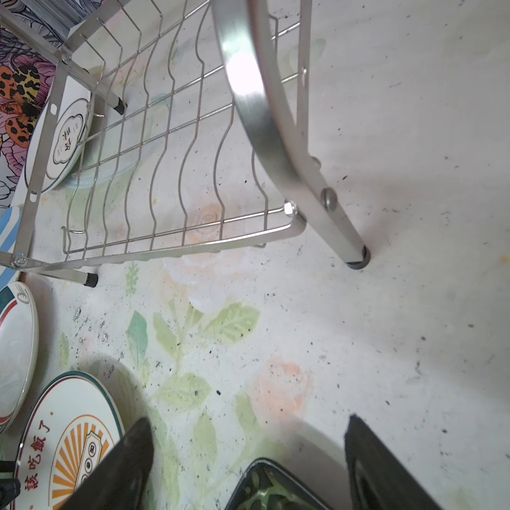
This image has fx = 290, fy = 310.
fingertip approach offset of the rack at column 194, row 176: 23 centimeters
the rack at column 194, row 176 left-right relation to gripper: left
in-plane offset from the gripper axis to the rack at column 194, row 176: left by 5 centimeters and up by 4 centimeters
